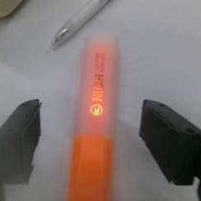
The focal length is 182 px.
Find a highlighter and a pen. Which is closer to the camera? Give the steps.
Highlighter: at (94, 125), depth ~ 11.3 cm
Pen: at (77, 21), depth ~ 15.2 cm
Compare the depths: 11.3 < 15.2
Closer: highlighter
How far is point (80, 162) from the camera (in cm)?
10.5
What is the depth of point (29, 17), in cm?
16.5
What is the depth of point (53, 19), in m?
0.16
